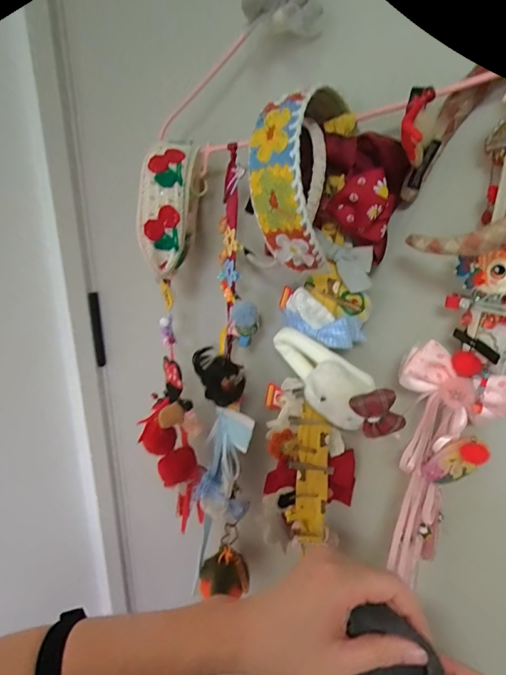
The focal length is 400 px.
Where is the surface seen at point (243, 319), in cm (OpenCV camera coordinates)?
(-1.0, -1.9, 43.0)

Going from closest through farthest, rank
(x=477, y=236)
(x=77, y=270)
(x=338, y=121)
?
(x=477, y=236) → (x=338, y=121) → (x=77, y=270)

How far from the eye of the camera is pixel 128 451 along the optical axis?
0.914 meters

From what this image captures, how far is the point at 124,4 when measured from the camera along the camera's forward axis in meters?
0.652

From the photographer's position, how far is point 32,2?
0.567 metres

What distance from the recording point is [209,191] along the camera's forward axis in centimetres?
49.4

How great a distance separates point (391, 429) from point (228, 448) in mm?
217

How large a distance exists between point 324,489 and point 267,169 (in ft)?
1.152

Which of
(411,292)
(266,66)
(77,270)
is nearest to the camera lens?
(411,292)

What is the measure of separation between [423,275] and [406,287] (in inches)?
0.77

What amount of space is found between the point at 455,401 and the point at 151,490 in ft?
2.573

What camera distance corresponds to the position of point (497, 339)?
1.033 feet

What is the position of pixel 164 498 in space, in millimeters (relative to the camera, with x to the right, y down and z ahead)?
(-206, 374, 940)

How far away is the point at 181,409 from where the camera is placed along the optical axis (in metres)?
0.533

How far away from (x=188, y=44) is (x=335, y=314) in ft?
2.426

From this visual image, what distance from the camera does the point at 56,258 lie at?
71.9 centimetres

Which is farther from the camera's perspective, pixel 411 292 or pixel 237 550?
pixel 237 550

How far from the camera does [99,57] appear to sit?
0.648 metres

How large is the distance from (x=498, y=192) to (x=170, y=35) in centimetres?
73.9

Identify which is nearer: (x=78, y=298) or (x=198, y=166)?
(x=198, y=166)

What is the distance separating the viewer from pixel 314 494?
0.467 metres

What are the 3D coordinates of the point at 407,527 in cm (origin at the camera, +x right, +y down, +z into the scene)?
(15.1, 18.5, 39.3)

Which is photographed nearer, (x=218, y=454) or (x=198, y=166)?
(x=198, y=166)
